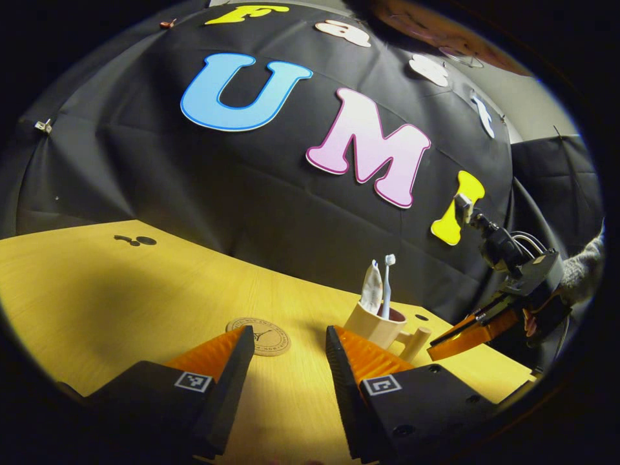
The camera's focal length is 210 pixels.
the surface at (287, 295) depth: 43 centimetres
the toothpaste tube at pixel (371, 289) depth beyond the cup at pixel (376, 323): 4 centimetres
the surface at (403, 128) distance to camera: 52 centimetres
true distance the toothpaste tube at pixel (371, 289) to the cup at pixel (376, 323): 6 centimetres
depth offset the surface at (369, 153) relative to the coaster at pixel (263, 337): 29 centimetres
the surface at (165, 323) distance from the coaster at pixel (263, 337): 12 centimetres
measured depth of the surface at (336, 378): 9 centimetres
